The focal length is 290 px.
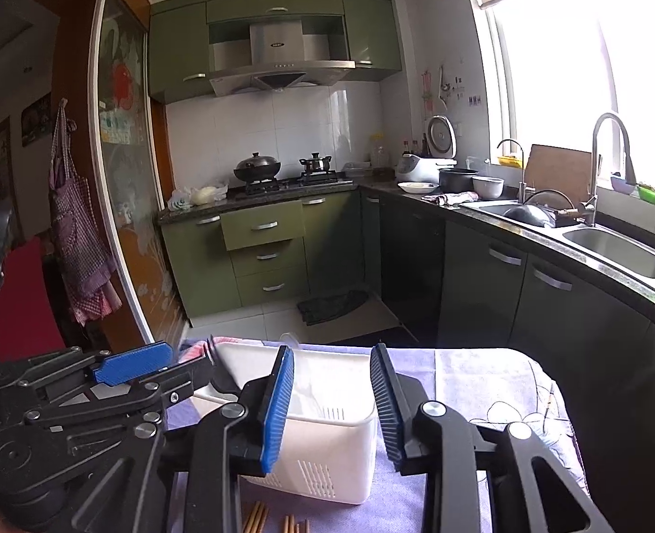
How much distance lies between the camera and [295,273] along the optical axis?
194.8cm

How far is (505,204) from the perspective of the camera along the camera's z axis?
105.2 centimetres

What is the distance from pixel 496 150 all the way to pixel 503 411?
152.4cm

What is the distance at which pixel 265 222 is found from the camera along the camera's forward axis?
65.96 inches

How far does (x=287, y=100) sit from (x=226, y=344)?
7.492ft

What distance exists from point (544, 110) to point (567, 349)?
123.3 centimetres

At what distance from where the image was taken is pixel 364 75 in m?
1.932

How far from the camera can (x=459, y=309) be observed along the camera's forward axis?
41.47 inches

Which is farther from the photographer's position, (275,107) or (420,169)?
(275,107)

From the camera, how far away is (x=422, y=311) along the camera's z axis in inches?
54.18

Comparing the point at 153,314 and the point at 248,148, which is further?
the point at 248,148

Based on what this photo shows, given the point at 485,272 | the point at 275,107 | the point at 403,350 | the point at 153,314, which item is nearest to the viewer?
the point at 403,350

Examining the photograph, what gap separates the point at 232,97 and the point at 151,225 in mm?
1175

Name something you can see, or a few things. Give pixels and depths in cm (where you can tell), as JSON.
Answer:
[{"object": "red chair", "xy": [26, 295]}, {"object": "caddy", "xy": [330, 451], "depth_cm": 17.1}, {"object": "dark mat", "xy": [335, 306], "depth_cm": 197.9}]

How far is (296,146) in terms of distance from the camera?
218.3 cm

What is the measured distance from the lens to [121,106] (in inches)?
43.69

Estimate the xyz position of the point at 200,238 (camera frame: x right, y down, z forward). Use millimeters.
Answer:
(-787, -178, 1691)

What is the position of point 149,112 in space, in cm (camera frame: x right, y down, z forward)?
(-118.8, -105.3, 150.2)
